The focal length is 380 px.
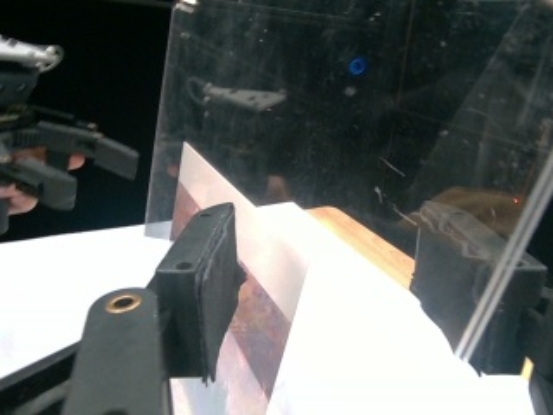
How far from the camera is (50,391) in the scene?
6.4cm

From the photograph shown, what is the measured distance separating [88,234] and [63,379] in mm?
556

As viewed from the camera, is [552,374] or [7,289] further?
[7,289]

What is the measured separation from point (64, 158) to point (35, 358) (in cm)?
19.0

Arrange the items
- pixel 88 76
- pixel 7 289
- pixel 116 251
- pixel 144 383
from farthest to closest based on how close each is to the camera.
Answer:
pixel 88 76 > pixel 116 251 > pixel 7 289 > pixel 144 383

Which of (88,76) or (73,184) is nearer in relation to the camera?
(73,184)

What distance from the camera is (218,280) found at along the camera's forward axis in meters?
0.086

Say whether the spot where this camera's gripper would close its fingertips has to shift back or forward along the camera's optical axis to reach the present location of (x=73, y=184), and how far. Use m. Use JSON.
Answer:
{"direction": "forward", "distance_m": 0.149}

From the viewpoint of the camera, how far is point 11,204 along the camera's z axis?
34.2 cm

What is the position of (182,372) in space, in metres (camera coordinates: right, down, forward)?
(-0.019, 0.034, 0.078)

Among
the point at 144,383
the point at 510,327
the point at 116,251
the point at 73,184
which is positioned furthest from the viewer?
the point at 116,251

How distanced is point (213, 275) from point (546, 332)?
0.064 metres

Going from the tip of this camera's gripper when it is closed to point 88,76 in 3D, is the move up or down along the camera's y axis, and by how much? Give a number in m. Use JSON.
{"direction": "up", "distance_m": 0.339}

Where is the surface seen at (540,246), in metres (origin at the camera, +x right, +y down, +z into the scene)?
(1.184, 0.175, 1.616)

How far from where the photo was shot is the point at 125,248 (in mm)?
542

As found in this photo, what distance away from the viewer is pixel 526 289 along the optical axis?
0.070 meters

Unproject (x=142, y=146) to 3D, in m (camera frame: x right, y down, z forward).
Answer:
(-0.386, -0.178, 1.108)

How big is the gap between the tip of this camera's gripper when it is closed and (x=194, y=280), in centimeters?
5.0

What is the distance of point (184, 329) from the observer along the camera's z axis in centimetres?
7.6

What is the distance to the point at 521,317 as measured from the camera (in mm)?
71

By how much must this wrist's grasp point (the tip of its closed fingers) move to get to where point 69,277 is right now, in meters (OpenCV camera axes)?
(-0.268, 0.080, 0.362)

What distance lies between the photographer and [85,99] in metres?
0.993

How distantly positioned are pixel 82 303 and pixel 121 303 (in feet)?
1.382

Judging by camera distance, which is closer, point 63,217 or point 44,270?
point 44,270

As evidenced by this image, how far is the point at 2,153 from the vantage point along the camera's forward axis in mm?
270

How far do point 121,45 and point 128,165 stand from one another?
792 mm

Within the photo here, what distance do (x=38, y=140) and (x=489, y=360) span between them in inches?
14.07
